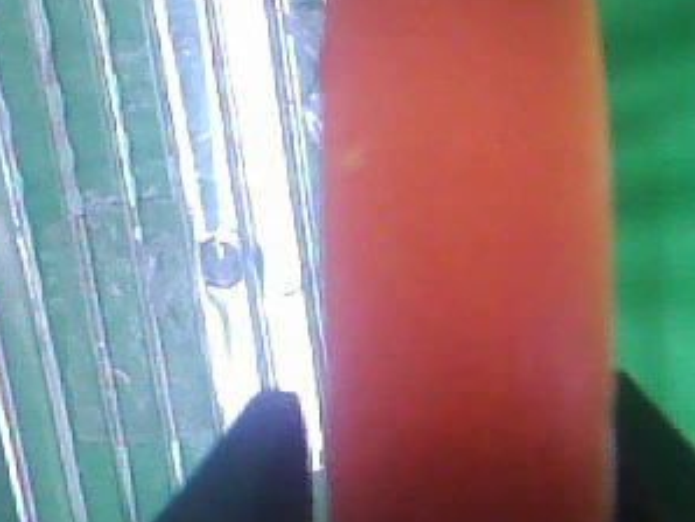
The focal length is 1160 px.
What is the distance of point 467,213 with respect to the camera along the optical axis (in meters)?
0.077

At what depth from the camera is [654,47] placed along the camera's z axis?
0.199 meters

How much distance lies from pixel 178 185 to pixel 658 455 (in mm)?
140

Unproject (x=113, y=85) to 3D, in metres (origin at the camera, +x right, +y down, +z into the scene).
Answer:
(-0.043, -0.033, 0.217)

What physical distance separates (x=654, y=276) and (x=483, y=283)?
0.478 feet

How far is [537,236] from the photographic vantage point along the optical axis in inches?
3.06

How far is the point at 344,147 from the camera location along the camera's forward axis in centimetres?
8.0

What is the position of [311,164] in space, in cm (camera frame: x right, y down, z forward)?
(-0.7, -1.8, 21.8)

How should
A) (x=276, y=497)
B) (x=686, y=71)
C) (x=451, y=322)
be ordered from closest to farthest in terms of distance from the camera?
(x=451, y=322) → (x=276, y=497) → (x=686, y=71)

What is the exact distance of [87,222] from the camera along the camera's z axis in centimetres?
22.8

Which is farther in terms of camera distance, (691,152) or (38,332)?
(38,332)

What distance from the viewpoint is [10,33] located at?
0.216 metres

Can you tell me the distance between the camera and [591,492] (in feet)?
0.270

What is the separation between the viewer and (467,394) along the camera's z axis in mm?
78

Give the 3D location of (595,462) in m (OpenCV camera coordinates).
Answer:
(0.017, 0.014, 0.082)

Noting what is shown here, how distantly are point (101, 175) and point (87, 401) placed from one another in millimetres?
48

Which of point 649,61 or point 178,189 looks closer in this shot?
point 649,61

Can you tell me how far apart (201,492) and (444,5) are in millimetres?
44

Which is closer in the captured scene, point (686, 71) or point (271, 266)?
point (686, 71)

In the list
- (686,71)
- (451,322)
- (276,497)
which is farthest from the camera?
(686,71)

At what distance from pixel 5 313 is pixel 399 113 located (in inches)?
6.87

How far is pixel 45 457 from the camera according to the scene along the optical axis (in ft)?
0.815

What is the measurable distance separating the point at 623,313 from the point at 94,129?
0.105m
